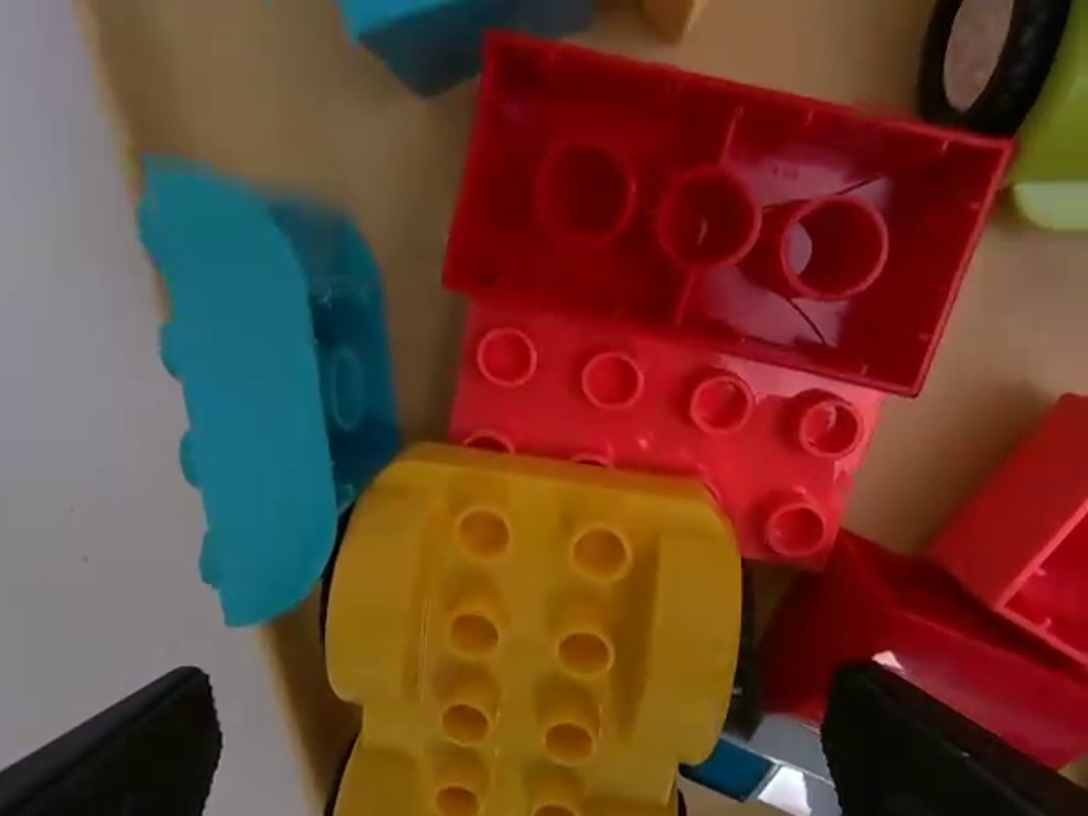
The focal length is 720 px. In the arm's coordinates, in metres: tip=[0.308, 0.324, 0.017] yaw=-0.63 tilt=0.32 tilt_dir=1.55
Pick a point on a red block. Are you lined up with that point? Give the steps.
Red block: pixel (577, 426)
Going straight down, the gripper lands at: (529, 685)
Offset right in the image ≈ 0.005 m
Offset up in the image ≈ 0.034 m
Image right, in the arm's axes = (cos(yaw), sin(yaw)) = (cos(-0.63), sin(-0.63)) = (0.808, -0.589)
Image up, in the arm's axes = (-sin(yaw), cos(yaw)) = (0.589, 0.808)
Move = offset right * image right + offset up * image up = 0.005 * (0.808, -0.589) + 0.034 * (0.589, 0.808) = (0.024, 0.025) m
Goal = tip + move = (0.308, 0.324) + (0.024, 0.025) = (0.332, 0.349) m
Distance to move = sqrt(0.024^2 + 0.025^2) = 0.035 m
Lined up (within 0.02 m)? 0.035 >= 0.02, so no
